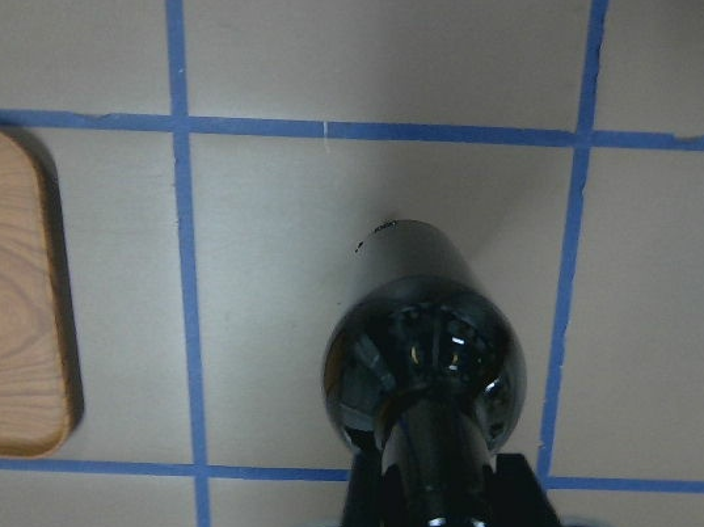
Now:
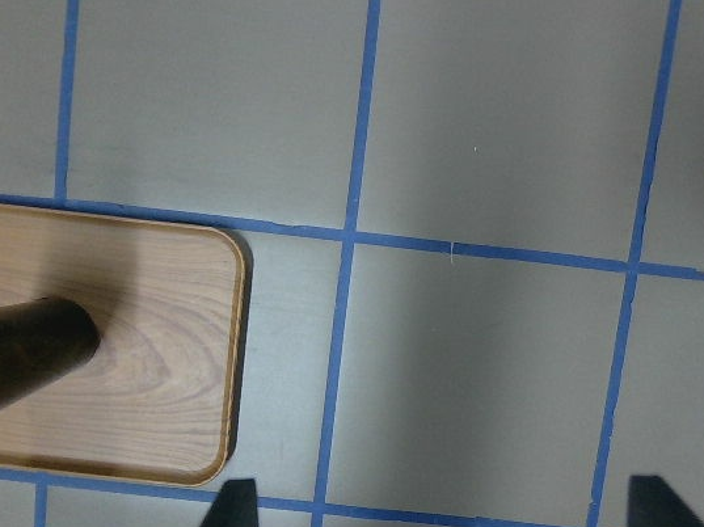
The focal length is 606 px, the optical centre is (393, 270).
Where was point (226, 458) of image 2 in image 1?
[71, 421]
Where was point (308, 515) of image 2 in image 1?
[190, 480]
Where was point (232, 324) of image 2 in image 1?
[45, 255]
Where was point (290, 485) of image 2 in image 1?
[161, 447]
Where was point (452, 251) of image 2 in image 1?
[327, 133]
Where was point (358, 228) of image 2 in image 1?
[191, 112]
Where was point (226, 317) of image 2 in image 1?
[35, 247]
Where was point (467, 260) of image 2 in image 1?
[349, 144]
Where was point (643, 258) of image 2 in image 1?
[597, 127]
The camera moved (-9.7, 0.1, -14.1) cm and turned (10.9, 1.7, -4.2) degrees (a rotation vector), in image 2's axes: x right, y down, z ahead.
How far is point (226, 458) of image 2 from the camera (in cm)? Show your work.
Same point in image 1: (71, 421)
Lens distortion: small
With the camera's turn undone = (71, 421) rotated by (-10.9, -1.7, 4.2) degrees = (10, 527)
Parallax in x = 10 - 226 = -216 px
Pixels from centre = 10 - 393 = -383 px
Depth = (focal length * move right - pixels from centre * move ahead) / parallax = (606 * (-9.7) - (-383) * (-14.1)) / (-216) = (-5878.2 - 5400.3) / (-216) = -11278.5 / (-216) = 52.2 cm
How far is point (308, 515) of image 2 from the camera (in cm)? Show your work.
Same point in image 1: (190, 480)
Lens distortion: small
With the camera's turn undone = (190, 480) rotated by (-10.9, -1.7, 4.2) degrees = (130, 605)
Parallax in x = 130 - 308 = -178 px
Pixels from centre = 130 - 393 = -263 px
Depth = (focal length * move right - pixels from centre * move ahead) / parallax = (606 * (-9.7) - (-263) * (-14.1)) / (-178) = (-5878.2 - 3708.3) / (-178) = -9586.5 / (-178) = 53.9 cm
